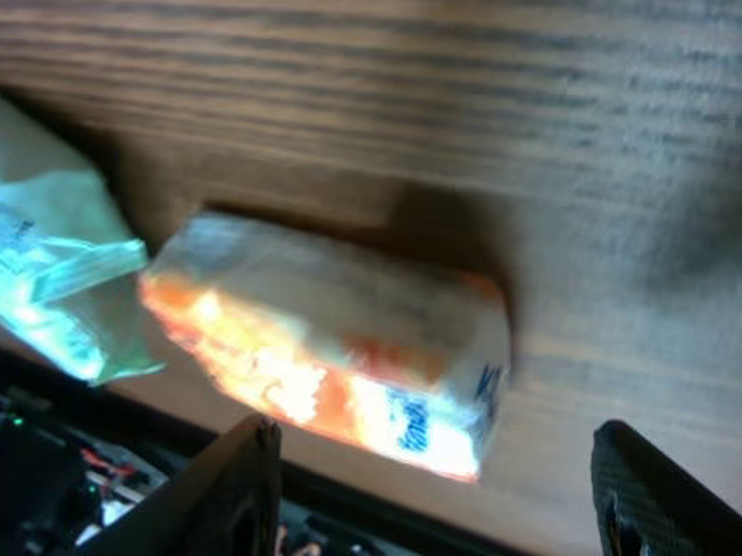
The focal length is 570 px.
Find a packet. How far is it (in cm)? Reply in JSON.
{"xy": [347, 338], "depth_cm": 10.2}
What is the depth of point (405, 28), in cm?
7.5
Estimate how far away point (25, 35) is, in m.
0.11
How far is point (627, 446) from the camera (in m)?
0.08
